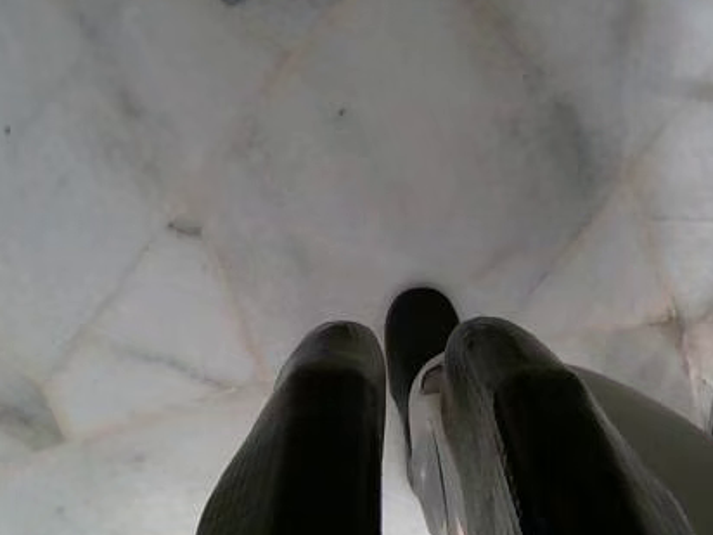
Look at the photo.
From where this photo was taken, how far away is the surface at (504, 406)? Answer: 7.2 cm
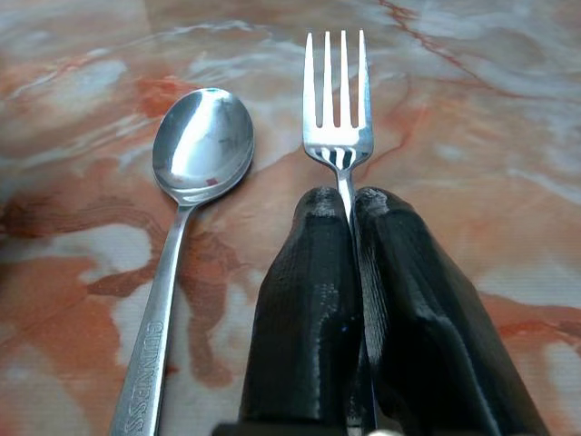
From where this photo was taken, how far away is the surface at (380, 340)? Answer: 6.9 cm
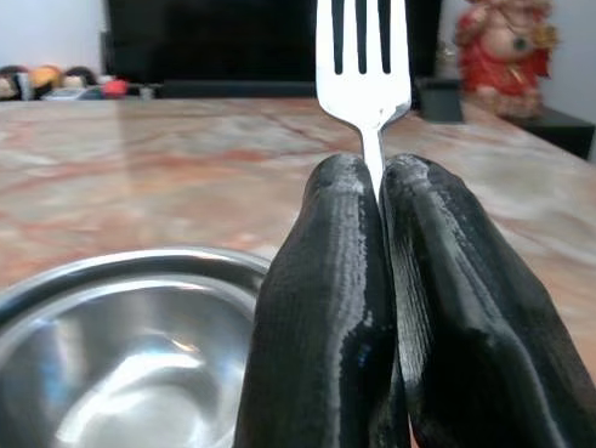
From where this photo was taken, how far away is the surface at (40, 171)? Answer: 53.5 cm
